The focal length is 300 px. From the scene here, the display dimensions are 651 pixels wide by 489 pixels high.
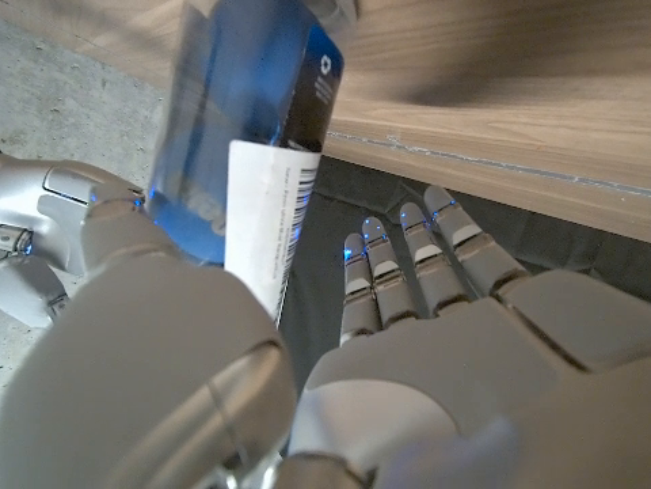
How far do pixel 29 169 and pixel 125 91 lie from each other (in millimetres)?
556

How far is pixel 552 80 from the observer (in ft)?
0.418

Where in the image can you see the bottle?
[251,129]

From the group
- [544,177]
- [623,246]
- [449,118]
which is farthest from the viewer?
[623,246]

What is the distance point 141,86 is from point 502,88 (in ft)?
2.686

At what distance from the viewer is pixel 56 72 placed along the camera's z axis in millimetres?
670

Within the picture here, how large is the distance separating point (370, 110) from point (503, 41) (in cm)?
17.7

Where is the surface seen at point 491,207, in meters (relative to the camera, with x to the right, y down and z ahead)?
(0.312, -0.064, 0.534)

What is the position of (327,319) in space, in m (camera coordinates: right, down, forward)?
(0.010, 0.192, 0.834)

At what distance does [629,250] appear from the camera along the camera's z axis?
1.247ft

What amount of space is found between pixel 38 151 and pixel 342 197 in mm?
639

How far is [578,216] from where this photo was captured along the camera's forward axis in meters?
0.383

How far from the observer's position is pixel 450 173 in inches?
16.87

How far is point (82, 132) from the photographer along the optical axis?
714 mm

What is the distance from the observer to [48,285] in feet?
0.932

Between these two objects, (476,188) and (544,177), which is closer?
(544,177)

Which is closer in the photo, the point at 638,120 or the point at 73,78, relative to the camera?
the point at 638,120

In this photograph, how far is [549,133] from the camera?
0.583 ft
